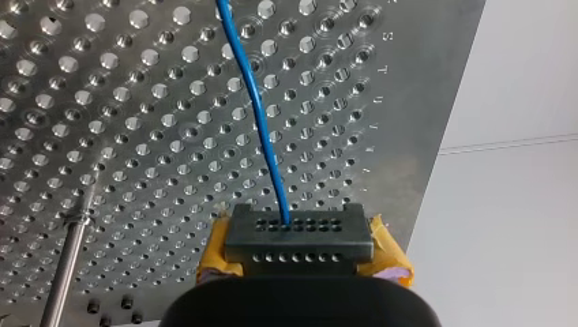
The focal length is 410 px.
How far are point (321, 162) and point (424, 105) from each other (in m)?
0.077

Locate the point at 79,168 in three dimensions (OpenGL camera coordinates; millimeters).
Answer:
(-131, 4, -256)

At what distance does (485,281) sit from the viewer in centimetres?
91.0

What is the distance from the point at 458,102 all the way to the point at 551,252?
445mm

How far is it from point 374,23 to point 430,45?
0.120 feet

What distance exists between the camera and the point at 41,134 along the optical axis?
0.769 ft

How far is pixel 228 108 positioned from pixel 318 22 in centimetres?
7.0

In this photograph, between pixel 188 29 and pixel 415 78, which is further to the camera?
pixel 415 78

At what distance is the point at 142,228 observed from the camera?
0.305 m

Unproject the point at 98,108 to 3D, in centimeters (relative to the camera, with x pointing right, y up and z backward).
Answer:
(-10.6, 3.7, -22.7)

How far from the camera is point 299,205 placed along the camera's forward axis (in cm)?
31.0

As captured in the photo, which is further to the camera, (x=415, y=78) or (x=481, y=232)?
(x=481, y=232)

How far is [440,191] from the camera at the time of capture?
1.129m

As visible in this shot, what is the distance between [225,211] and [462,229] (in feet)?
2.870

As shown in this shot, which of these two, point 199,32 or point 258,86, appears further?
point 258,86

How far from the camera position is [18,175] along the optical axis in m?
0.254

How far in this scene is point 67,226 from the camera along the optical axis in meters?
0.287

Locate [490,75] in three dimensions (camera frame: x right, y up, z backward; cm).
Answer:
(52.3, 26.1, -108.4)

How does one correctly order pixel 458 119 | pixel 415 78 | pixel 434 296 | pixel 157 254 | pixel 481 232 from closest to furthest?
pixel 415 78 < pixel 157 254 < pixel 434 296 < pixel 481 232 < pixel 458 119

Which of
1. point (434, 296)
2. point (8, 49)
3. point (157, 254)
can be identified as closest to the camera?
point (8, 49)

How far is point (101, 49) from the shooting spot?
20.4 centimetres

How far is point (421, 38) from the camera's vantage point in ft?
0.730

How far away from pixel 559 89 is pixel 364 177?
112.2 cm
